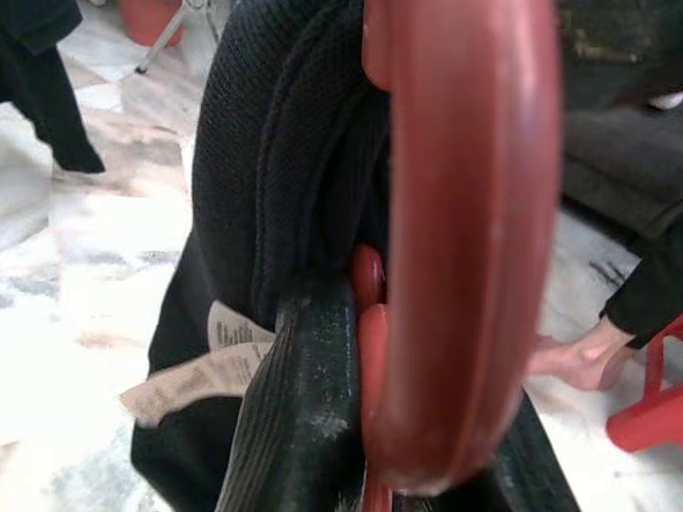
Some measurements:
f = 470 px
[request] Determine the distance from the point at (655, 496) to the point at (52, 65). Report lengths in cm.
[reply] ~152.4 cm
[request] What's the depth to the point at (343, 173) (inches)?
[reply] ~3.3 in
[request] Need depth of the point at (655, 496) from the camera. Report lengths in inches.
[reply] ~42.3 in
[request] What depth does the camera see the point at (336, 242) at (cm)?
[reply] ~9.3 cm
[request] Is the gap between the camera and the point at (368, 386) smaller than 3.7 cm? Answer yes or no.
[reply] no
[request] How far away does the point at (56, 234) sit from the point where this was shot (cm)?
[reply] ~99.1 cm
